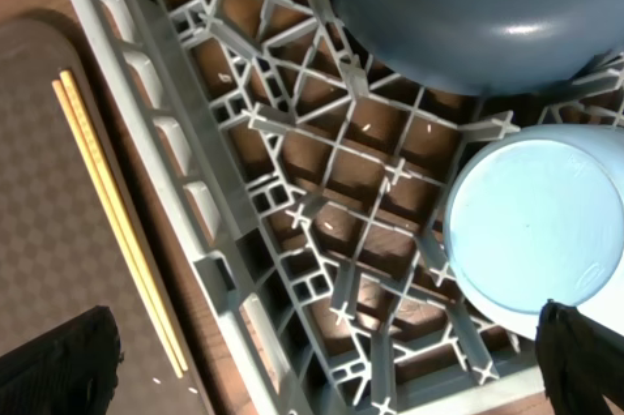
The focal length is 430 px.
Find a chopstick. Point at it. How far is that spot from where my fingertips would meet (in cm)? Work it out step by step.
Where the fingertips would meet: pixel (317, 343), depth ≈ 9.5 cm
Chopstick: pixel (65, 89), depth ≈ 31.2 cm
Ahead = object depth - fingertip depth = 31.2 - 9.5 = 21.7 cm
Right of the fingertips ≈ -18.7 cm
Down from the fingertips ≈ -10.8 cm
Distance = sqrt(ahead^2 + right^2 + down^2) = sqrt(21.7^2 + (-18.7)^2 + (-10.8)^2) = 30.6 cm
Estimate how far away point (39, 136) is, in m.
0.323
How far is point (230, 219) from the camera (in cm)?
25.3
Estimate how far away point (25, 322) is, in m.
0.338
